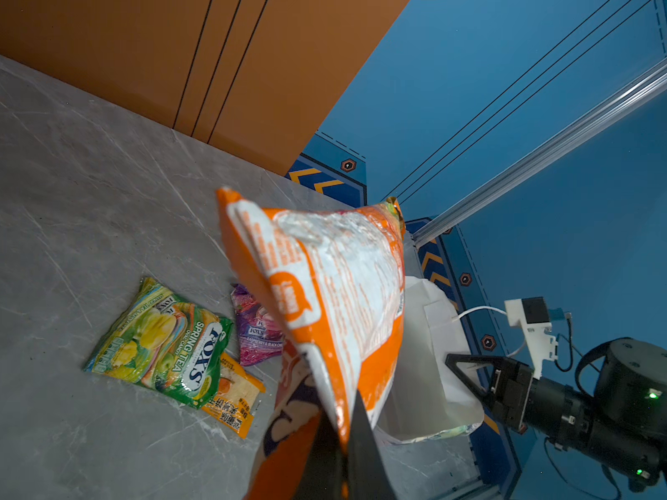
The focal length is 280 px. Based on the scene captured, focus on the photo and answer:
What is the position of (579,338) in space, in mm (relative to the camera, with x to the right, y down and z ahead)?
(600, 203, 663)

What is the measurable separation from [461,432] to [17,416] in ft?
1.705

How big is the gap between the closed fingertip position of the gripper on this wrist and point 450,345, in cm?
36.6

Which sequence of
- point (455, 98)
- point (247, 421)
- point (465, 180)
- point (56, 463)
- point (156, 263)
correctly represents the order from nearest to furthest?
1. point (56, 463)
2. point (247, 421)
3. point (156, 263)
4. point (455, 98)
5. point (465, 180)

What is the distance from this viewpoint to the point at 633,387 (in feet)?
0.802

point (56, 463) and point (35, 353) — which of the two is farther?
point (35, 353)

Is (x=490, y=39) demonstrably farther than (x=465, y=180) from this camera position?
No

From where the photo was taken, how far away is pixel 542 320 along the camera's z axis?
338mm

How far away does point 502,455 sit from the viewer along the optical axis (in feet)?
2.435

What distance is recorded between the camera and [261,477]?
76 millimetres

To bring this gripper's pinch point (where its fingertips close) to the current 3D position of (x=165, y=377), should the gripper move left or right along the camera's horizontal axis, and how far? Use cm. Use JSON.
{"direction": "left", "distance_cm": 23.1}

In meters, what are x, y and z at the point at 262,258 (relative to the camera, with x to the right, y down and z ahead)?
(-0.017, 0.002, 0.069)

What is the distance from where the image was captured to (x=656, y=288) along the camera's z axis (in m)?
0.576

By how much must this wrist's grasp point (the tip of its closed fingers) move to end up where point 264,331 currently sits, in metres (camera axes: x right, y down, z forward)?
(-0.123, 0.085, 0.406)

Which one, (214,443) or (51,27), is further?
(51,27)

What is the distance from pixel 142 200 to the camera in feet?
1.683

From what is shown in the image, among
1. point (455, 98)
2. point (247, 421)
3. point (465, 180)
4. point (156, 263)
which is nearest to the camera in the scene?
point (247, 421)

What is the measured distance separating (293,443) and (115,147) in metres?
0.634

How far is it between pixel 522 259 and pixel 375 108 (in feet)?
1.924

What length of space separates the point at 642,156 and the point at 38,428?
1.180 m

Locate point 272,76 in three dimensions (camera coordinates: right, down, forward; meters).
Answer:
(-0.123, -0.331, 0.573)

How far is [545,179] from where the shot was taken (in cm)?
79.5

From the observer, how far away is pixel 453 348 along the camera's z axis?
1.332 ft

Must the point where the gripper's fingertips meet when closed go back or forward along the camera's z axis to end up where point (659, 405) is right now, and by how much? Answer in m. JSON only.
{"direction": "forward", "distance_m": 0.139}

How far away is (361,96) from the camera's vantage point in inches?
24.65

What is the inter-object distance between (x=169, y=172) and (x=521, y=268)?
926 millimetres

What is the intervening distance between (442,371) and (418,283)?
0.413 feet
